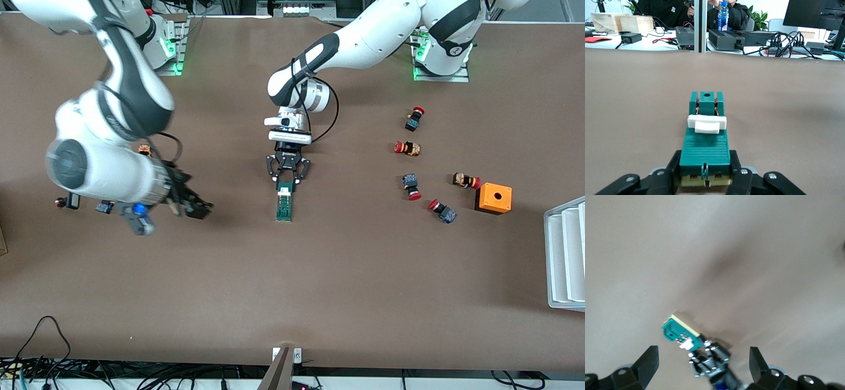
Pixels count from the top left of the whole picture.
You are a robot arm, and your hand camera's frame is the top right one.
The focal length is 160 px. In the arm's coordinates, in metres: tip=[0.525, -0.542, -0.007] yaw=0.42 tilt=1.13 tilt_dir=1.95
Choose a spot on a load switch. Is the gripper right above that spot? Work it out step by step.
Load switch: pixel (706, 127)
Spot straight below the gripper: (706, 158)
Error right in the image ≈ -0.002 m
Error up in the image ≈ 0.003 m
Image right, in the arm's axes = (cos(yaw), sin(yaw)) = (cos(0.42), sin(0.42)) = (0.913, 0.408)
Image up, in the arm's axes = (-sin(yaw), cos(yaw)) = (-0.408, 0.913)
Move = error right * image right + error up * image up = -0.002 * (0.913, 0.408) + 0.003 * (-0.408, 0.913) = (-0.003, 0.002) m
Goal = tip + move = (0.525, -0.542) + (-0.003, 0.002) = (0.522, -0.540) m
Length of the move = sqrt((-0.003)^2 + 0.002^2) = 0.004 m
Lined up (within 0.02 m)? 0.004 < 0.02, so yes
